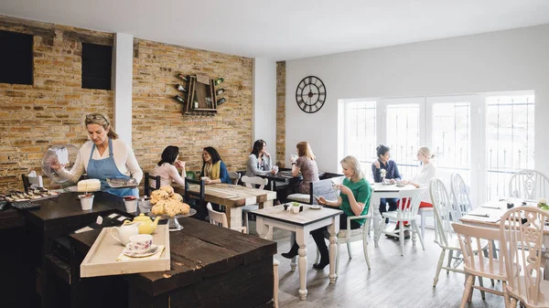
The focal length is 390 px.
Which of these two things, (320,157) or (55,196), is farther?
(320,157)

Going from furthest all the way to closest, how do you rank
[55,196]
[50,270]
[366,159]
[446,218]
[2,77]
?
[366,159], [2,77], [446,218], [55,196], [50,270]

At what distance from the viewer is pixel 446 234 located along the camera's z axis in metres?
3.91

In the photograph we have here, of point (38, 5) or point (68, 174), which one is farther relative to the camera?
point (38, 5)

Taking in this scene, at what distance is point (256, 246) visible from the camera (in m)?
1.89

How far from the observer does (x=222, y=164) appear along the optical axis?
5.62m

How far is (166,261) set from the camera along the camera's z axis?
158 centimetres

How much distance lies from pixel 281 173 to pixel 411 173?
85.8 inches

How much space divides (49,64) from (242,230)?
344 centimetres

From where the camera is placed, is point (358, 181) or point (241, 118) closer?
point (358, 181)

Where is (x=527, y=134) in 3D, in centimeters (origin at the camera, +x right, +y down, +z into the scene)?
(352, -27, 545)

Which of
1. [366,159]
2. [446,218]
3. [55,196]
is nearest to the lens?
[55,196]

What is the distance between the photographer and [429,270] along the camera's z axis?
14.0 feet

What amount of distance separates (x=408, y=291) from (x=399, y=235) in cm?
160

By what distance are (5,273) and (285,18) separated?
3882 mm

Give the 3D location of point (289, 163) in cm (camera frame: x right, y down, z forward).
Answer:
(30, 18, 786)

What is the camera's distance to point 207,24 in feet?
17.0

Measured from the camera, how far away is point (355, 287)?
12.5 ft

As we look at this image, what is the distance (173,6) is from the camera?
4422 mm

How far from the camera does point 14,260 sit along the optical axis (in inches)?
118

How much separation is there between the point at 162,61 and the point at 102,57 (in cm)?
91

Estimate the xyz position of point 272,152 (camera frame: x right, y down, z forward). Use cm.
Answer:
(-5, -4, 793)

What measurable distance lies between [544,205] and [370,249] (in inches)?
83.1
